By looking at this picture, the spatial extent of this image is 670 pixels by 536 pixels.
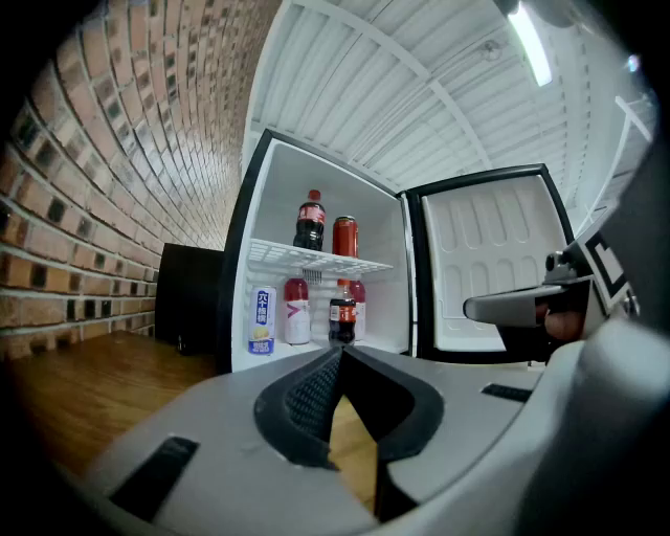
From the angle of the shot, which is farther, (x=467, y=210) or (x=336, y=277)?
(x=336, y=277)

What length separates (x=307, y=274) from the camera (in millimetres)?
442

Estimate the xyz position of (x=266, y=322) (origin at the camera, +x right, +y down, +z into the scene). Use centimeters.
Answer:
(-13.1, 10.5, 27.1)

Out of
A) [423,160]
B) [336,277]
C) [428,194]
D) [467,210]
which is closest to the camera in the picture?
[467,210]

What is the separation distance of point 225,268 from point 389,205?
44.7 cm

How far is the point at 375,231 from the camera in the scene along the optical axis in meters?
0.498

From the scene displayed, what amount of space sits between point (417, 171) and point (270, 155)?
262.5 cm

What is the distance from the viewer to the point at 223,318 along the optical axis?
16.8 cm

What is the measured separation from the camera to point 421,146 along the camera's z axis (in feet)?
5.313

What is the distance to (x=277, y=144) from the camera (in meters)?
0.250

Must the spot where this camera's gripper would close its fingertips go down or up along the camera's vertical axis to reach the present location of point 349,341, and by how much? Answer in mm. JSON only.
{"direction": "down", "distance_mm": 111}

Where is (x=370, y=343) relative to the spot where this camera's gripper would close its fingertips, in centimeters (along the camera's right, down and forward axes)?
(8.1, 15.4, 28.4)

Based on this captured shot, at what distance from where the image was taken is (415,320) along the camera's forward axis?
35.1 centimetres

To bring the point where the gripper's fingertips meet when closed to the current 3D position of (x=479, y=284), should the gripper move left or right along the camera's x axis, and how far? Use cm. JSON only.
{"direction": "right", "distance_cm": 31.0}

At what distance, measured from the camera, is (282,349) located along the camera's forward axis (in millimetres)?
313

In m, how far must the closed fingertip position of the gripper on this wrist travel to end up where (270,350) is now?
0.233

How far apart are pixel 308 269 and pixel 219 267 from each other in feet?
0.990

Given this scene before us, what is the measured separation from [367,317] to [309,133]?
2106 millimetres

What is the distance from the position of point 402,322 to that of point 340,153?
2219 millimetres

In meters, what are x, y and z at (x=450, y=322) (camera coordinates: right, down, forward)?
(0.257, 0.127, 0.300)

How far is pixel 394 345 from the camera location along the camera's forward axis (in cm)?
37.4

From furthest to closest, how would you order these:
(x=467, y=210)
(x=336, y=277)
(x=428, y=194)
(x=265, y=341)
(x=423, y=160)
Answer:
(x=423, y=160)
(x=336, y=277)
(x=428, y=194)
(x=467, y=210)
(x=265, y=341)

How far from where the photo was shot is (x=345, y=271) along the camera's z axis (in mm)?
481

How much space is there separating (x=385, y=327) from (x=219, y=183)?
1515 mm

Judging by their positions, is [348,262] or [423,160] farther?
[423,160]

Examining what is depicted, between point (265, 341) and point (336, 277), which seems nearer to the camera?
point (265, 341)

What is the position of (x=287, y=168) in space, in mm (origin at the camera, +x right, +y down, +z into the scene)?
(-109, -219, 307)
